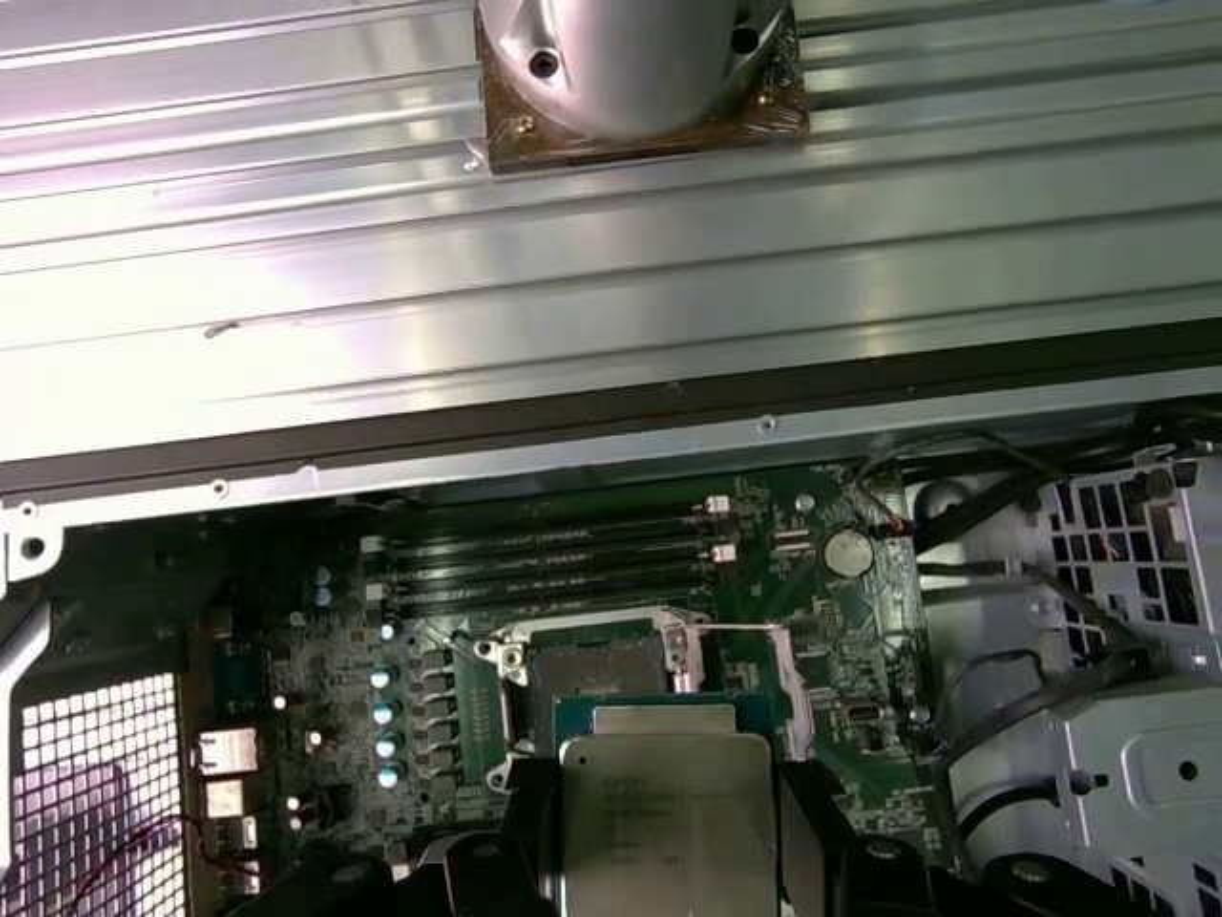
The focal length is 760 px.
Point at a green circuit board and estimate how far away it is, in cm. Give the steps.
Location: (413, 583)
Edges: (273, 662), (925, 662)
Size in pixels = 925 - 273 = 652 px
True size ≈ 28.3 cm
Distance from the camera = focal length * true size / size in pixels = 760 * 28.3 / 652 = 33.0 cm
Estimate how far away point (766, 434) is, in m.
0.19
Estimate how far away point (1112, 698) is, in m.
0.24
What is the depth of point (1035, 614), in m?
0.34
